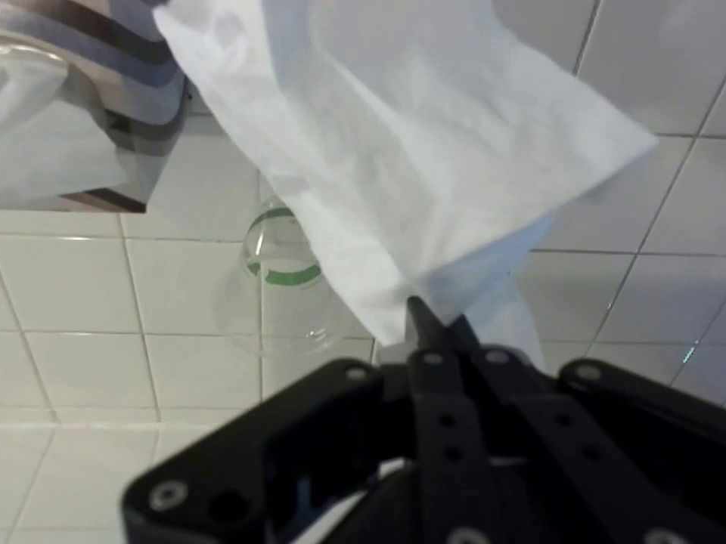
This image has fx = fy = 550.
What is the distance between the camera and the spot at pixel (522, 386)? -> 11.9 cm from the camera.
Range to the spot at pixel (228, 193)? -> The camera is 43.1 cm from the spot at pixel (228, 193).
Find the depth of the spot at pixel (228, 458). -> Roughly 9.3 cm from the viewpoint.
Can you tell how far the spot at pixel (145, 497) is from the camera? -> Its depth is about 8.4 cm.
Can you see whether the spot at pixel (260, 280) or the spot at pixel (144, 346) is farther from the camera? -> The spot at pixel (144, 346) is further.
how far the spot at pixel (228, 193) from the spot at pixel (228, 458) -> About 36.0 cm apart.
